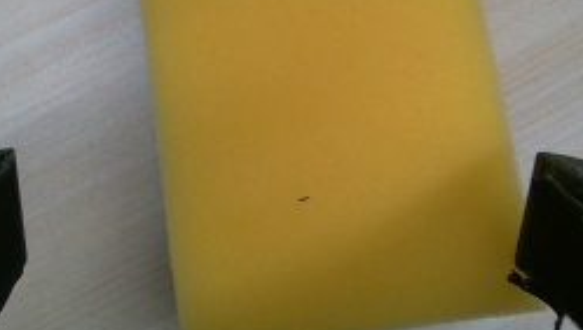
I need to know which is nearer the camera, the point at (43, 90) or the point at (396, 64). the point at (396, 64)
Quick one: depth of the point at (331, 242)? 4.0in
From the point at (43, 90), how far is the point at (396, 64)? 3.6in
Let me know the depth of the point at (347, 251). 4.0in
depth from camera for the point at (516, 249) 3.7in
